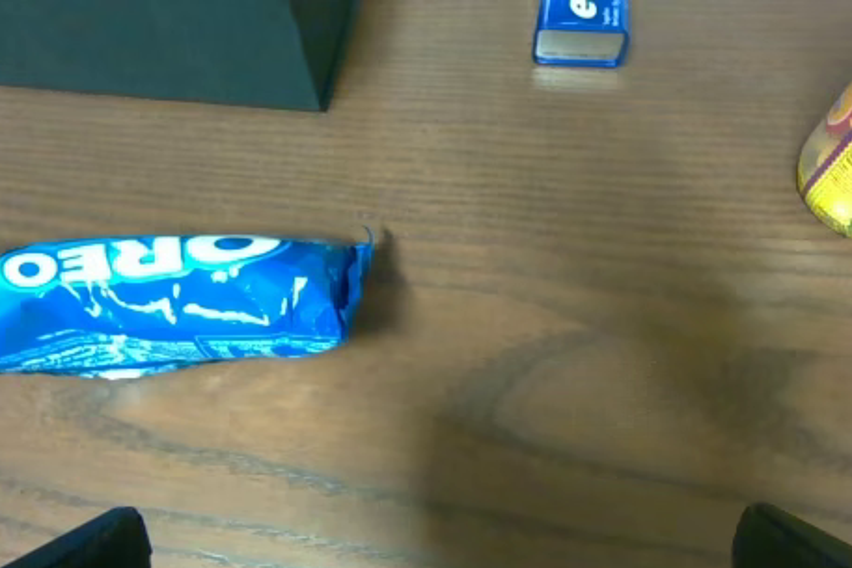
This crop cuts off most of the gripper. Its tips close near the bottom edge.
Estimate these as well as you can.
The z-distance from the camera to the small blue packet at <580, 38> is 25 centimeters.
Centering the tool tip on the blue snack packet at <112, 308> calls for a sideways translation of 10 centimeters to the left.
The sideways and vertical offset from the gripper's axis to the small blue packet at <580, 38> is 6 centimeters to the right and 8 centimeters up.
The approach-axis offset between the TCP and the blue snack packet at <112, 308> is 10 centimeters.
